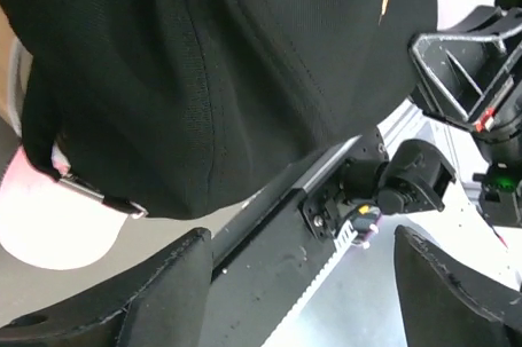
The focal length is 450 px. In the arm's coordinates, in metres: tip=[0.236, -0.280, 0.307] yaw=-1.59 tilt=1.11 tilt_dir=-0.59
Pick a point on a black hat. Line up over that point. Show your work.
Black hat: at (212, 44)
Spot straight below the gripper: (139, 215)
Gap right in the image ≈ -0.002 m
Gap up in the image ≈ 0.073 m
Image right, in the arm's axes = (cos(yaw), sin(yaw)) = (cos(-1.59), sin(-1.59)) = (-0.019, -1.000)
Image up, in the arm's axes = (-sin(yaw), cos(yaw)) = (1.000, -0.019)
Move = gap right × image right + gap up × image up = -0.002 × (-0.019, -1.000) + 0.073 × (1.000, -0.019) = (0.073, 0.001) m
New position = tip + move = (0.236, -0.280) + (0.073, 0.001) = (0.309, -0.279) m
Distance to move = √(0.073² + 0.001²) = 0.073 m
Already lined up (within 0.02 m)? 0.073 ≥ 0.02, so no
